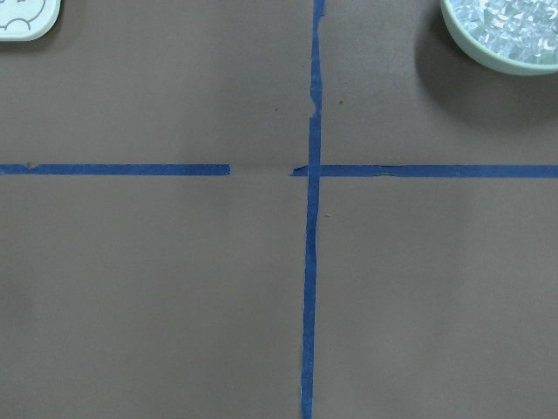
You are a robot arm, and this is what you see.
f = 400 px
Prompt: Is pixel x=148, y=274 farther from the camera than pixel x=532, y=319, or is it the other way around?
Response: pixel x=148, y=274

Prompt: Compute the depth of pixel x=392, y=259 in camera coordinates. Give it in centimeters. Roughly is fine.
Response: 32 cm

Prompt: Estimate the camera's range to pixel x=527, y=236. Give it in centimeters. Roughly is fine.
Response: 31 cm

Prompt: What's the camera depth reading for pixel x=187, y=320, in centimeters? Roughly is fine.
Response: 34 cm

Prompt: Are the camera and pixel x=123, y=29 separated by more than 50 cm? Yes or no?
Response: no

